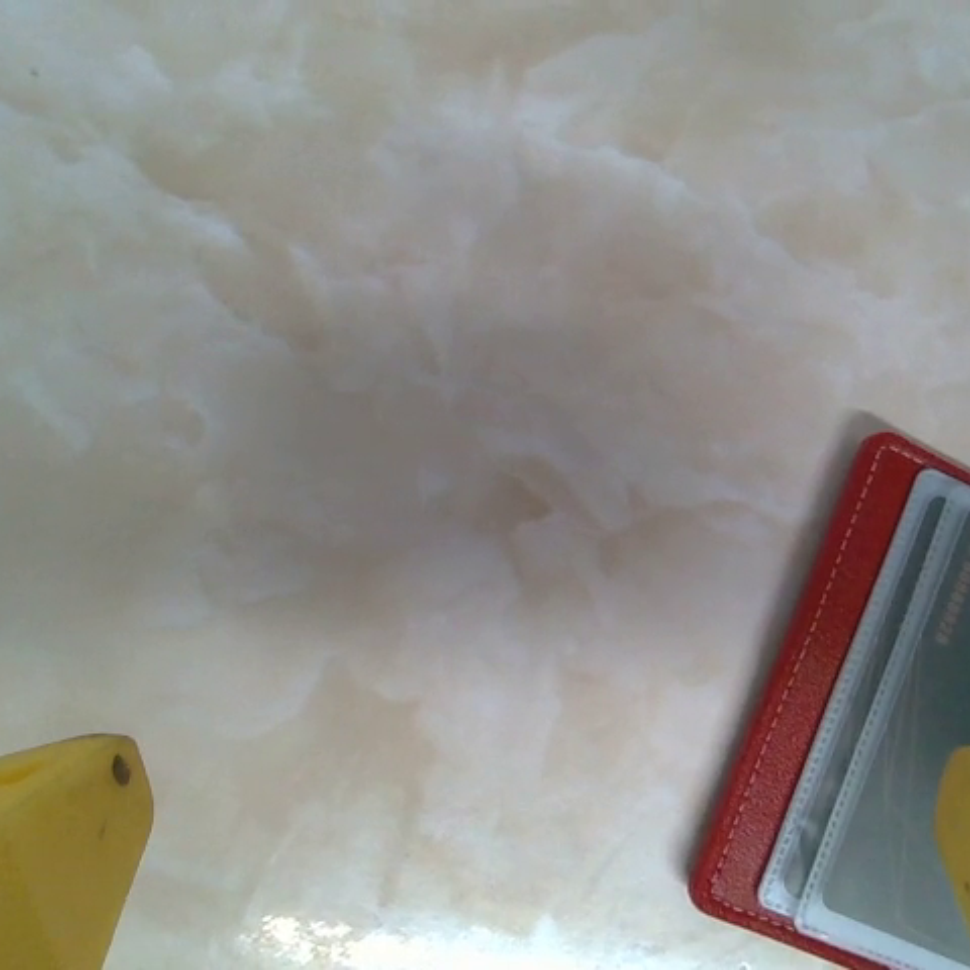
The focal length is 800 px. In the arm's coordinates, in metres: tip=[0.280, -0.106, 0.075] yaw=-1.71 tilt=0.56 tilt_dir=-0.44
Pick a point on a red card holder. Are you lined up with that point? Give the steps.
Red card holder: at (748, 813)
Spot straight below the gripper: (483, 690)
Error right in the picture ≈ 0.053 m
Error up in the picture ≈ -0.025 m
Picture right, in the arm's axes = (cos(yaw), sin(yaw)) = (cos(-1.71), sin(-1.71)) = (-0.139, -0.990)
Picture up, in the arm's axes = (-sin(yaw), cos(yaw)) = (0.990, -0.139)
Move = error right × picture right + error up × picture up = 0.053 × (-0.139, -0.990) + (-0.025) × (0.990, -0.139) = (-0.032, -0.049) m
Goal = tip + move = (0.280, -0.106) + (-0.032, -0.049) = (0.248, -0.155) m
Distance to move = √((-0.032)² + (-0.049)²) = 0.059 m
Lined up (within 0.02 m)? 0.059 ≥ 0.02, so no
